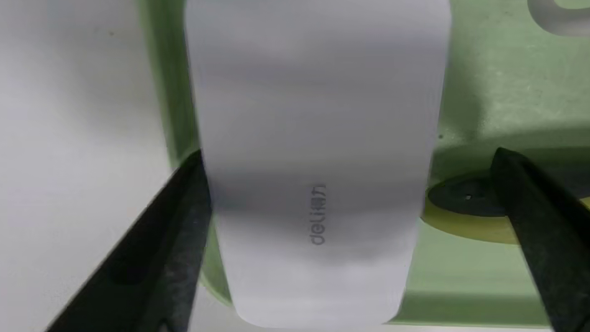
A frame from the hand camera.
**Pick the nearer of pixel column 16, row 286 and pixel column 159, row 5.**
pixel column 159, row 5

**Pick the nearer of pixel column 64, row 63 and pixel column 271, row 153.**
pixel column 271, row 153

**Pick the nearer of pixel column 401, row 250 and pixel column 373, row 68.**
pixel column 373, row 68

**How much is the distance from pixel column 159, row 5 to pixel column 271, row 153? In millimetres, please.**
54

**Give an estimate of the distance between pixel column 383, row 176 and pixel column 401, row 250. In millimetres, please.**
29

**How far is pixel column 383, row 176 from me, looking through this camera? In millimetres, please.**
109

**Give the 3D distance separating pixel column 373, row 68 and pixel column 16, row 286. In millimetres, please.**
195

